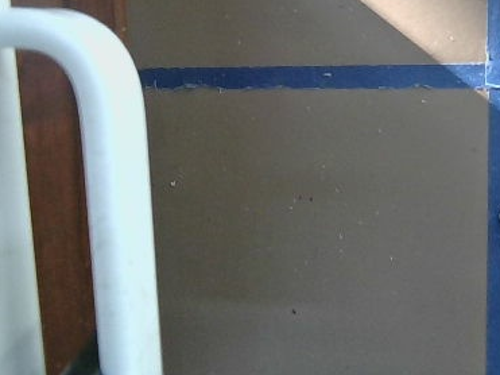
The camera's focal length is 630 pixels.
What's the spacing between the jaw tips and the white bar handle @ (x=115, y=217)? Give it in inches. About 2.8 inches.
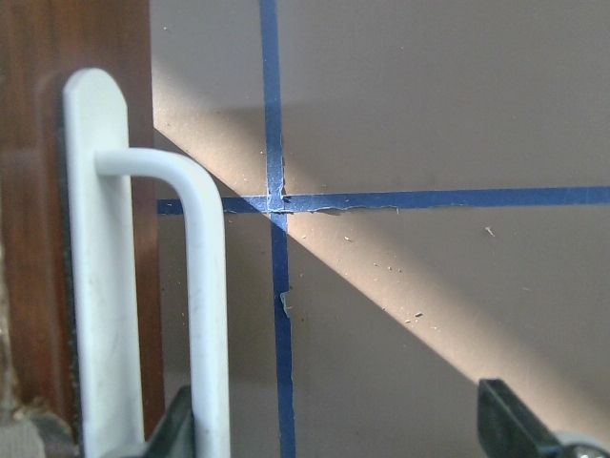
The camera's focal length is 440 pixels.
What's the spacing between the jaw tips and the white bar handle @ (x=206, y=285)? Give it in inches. About 2.9 inches.
